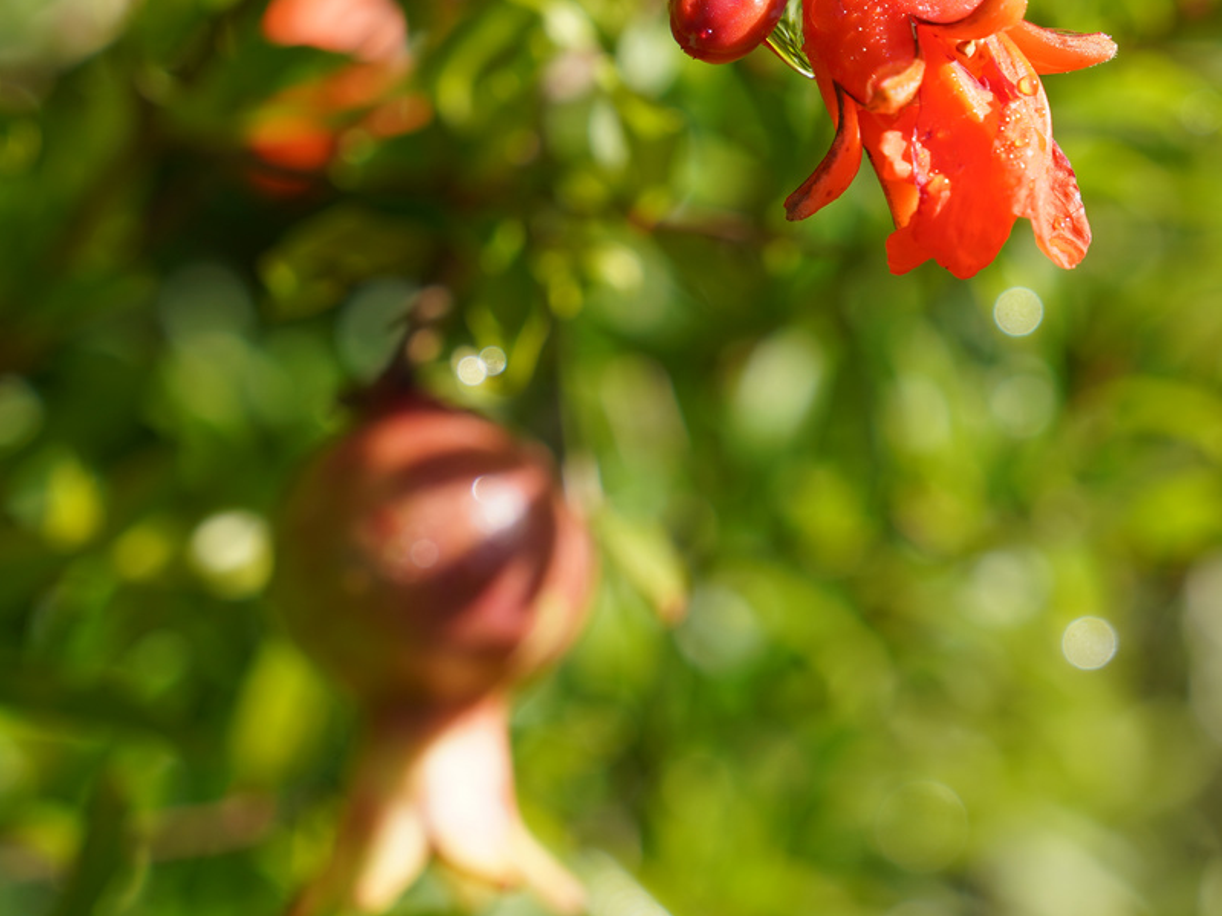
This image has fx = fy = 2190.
Operator: How much farther than point <777, 127> is point <768, 644> from the camera?
Robot: 0.110 meters
Operator: Estimate the extra distance from the camera to point <731, 667> compared with point <370, 493>.
Robot: 0.123 meters
Operator: Depth of the blurred red flower @ <338, 26> from the viewer?
Robot: 0.302 meters
Operator: What depth would a depth sensor at the camera report for the unripe pomegranate fruit @ <435, 635>?
Robot: 0.269 meters
Operator: Can you measure the blurred red flower @ <338, 26> to the unripe pomegranate fruit @ <435, 635>?
Robot: 0.089 meters
